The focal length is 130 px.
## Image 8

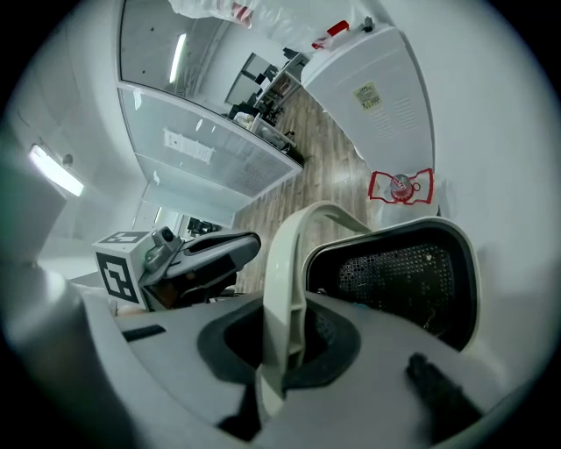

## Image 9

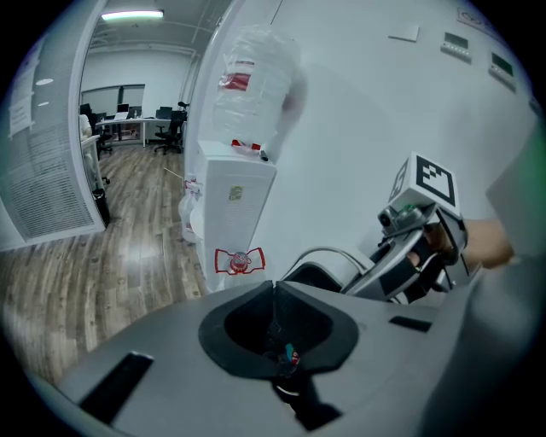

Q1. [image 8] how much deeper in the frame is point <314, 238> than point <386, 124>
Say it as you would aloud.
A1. Ninety centimetres.

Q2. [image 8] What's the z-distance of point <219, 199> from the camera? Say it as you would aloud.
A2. Two hundred eighty-five centimetres.

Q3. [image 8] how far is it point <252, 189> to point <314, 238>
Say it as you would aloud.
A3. One hundred fifty-seven centimetres.

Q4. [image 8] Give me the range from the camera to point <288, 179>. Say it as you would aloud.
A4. One hundred eighty-two centimetres.

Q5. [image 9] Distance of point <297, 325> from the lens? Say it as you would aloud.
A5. Eight centimetres.

